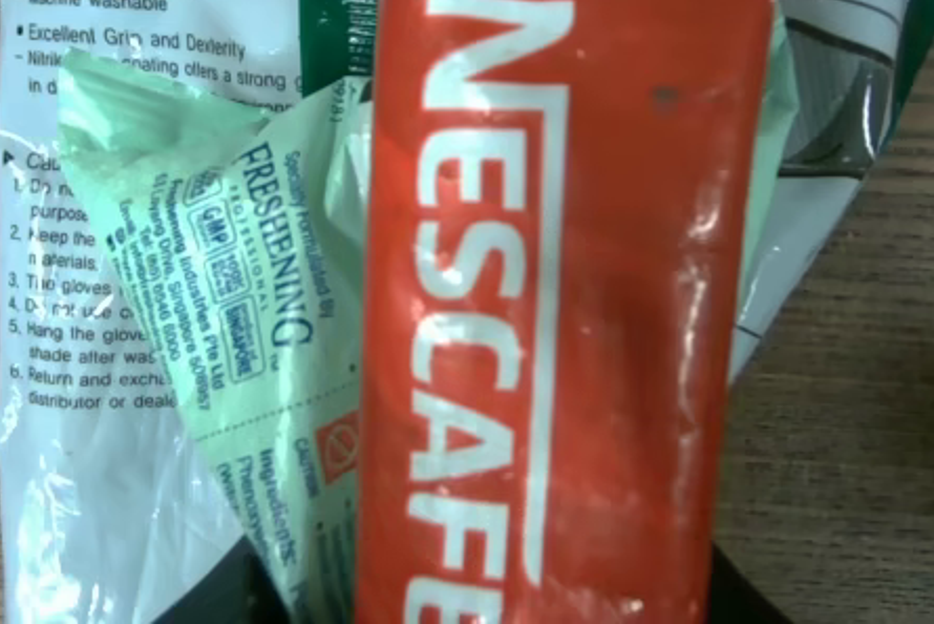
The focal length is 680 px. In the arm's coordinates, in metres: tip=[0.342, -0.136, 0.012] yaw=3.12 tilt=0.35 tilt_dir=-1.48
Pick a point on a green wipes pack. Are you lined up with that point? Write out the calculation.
Green wipes pack: at (217, 185)
Where the gripper would land: (477, 427)
Gap right in the picture ≈ -0.029 m
Gap up in the picture ≈ 0.041 m
Picture right, in the arm's axes = (cos(yaw), sin(yaw)) = (cos(3.12), sin(3.12)) = (-1.000, 0.022)
Picture up, in the arm's axes = (-sin(yaw), cos(yaw)) = (-0.022, -1.000)
Move = gap right · picture right + gap up · picture up = -0.029 · (-1.000, 0.022) + 0.041 · (-0.022, -1.000) = (0.028, -0.042) m
New position = tip + move = (0.342, -0.136) + (0.028, -0.042) = (0.370, -0.178) m
Distance to move = √(0.028² + (-0.042)²) = 0.050 m
Lined up (within 0.02 m)? 0.050 ≥ 0.02, so no
